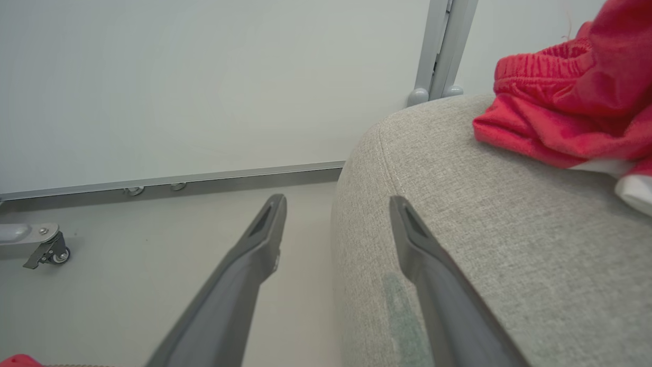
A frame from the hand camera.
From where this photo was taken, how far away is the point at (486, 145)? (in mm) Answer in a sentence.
From the lens, the point at (486, 145) is about 161 mm away.
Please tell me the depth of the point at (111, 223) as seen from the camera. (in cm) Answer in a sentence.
Measured from the camera, the point at (111, 223) is 57.7 cm away.
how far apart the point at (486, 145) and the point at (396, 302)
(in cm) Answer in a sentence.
Between the point at (486, 145) and the point at (396, 302), the distance is 11.1 cm.
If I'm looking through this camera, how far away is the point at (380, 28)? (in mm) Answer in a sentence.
The point at (380, 28) appears at a camera distance of 411 mm.
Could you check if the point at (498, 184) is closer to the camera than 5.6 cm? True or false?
False.
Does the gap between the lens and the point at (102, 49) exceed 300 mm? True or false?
True.
